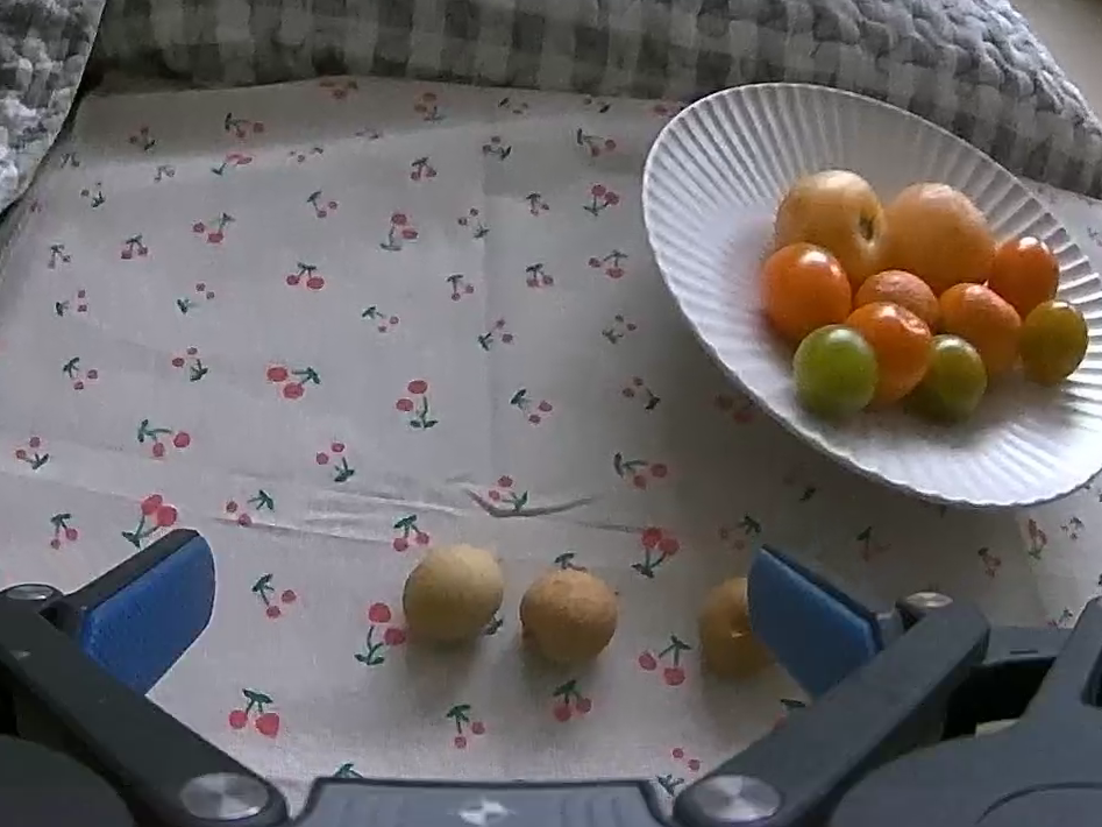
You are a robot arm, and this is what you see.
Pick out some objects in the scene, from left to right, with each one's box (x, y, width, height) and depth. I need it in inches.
- small brown potato: [403, 544, 102, 100], 8.8 in
- small brown potato: [520, 568, 98, 98], 8.7 in
- small brown potato: [698, 577, 75, 102], 9.0 in
- orange tomato: [760, 243, 92, 102], 10.9 in
- green tomato: [792, 325, 85, 92], 9.6 in
- orange tomato: [846, 301, 86, 103], 10.2 in
- orange tomato: [855, 269, 84, 59], 11.2 in
- green tomato: [909, 334, 79, 88], 10.5 in
- orange tomato: [940, 283, 82, 96], 11.1 in
- orange tomato: [986, 236, 74, 81], 11.7 in

